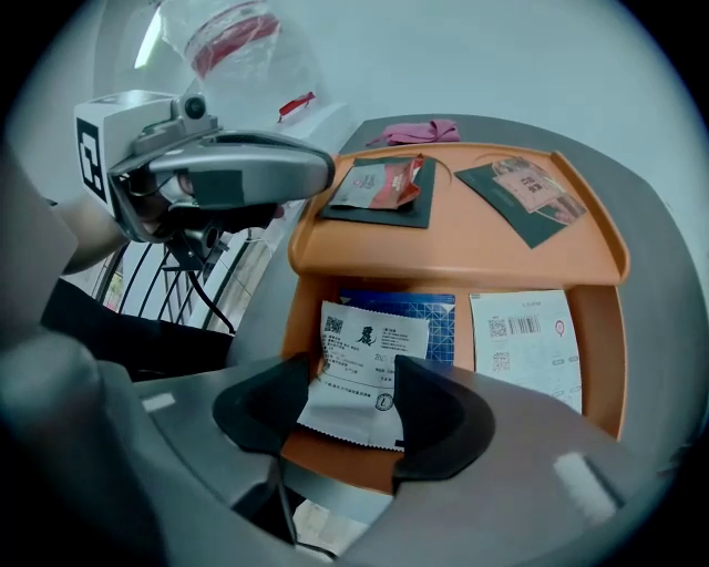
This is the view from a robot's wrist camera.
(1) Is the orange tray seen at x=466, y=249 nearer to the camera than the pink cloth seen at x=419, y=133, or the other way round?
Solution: orange tray
